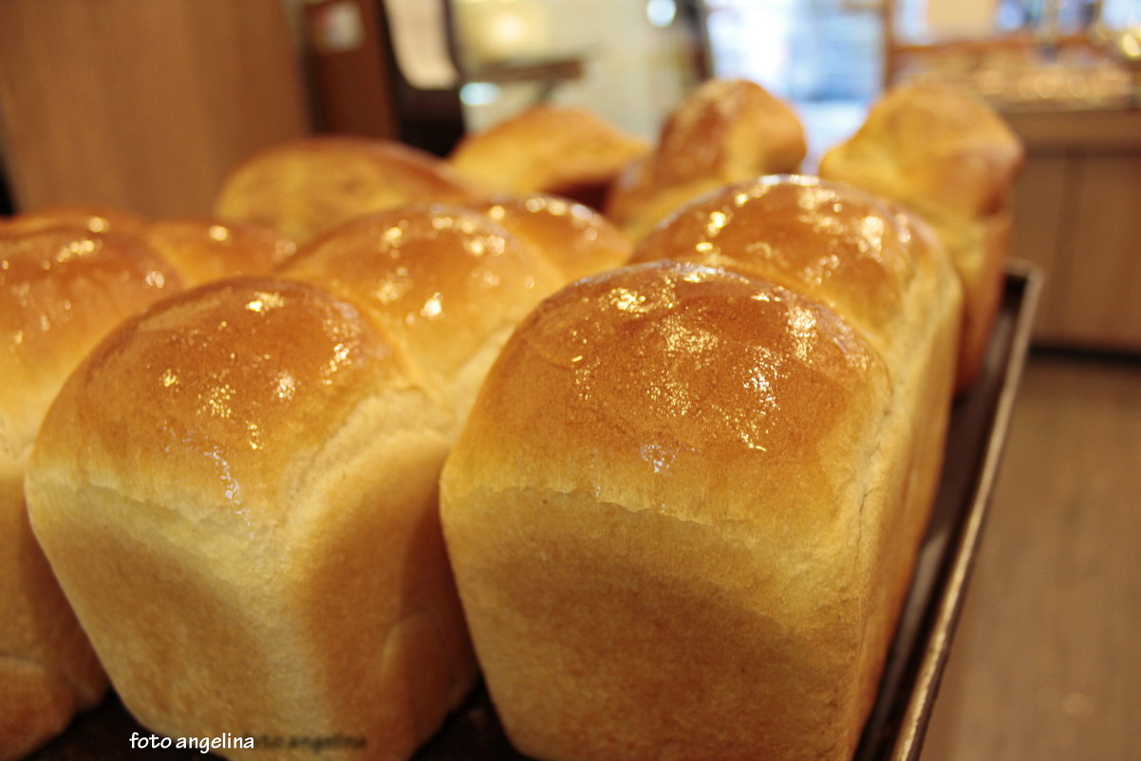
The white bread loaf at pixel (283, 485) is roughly 0.114 meters across.
